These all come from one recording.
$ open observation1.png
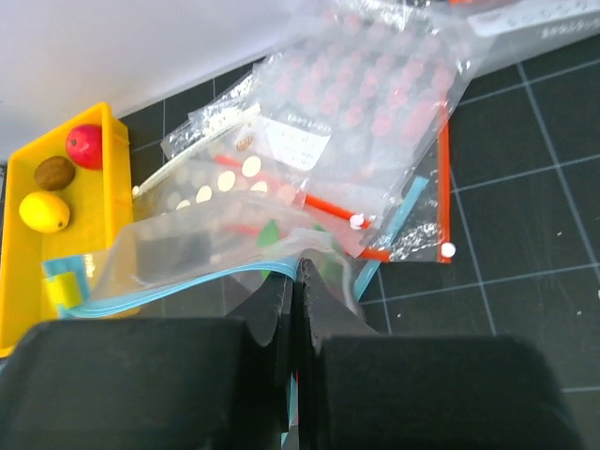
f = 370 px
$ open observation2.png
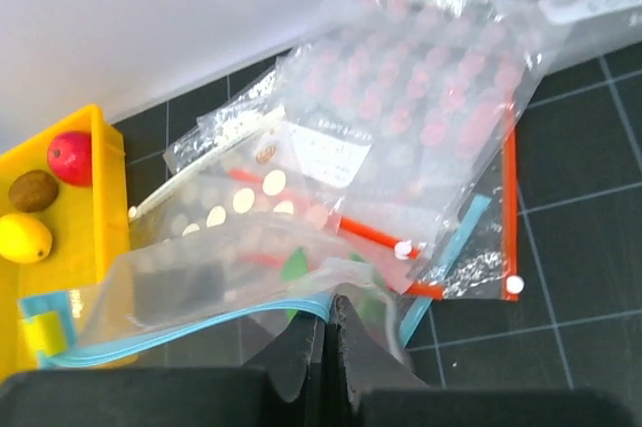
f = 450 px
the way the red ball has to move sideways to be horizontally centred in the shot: right.
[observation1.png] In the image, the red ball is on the left.
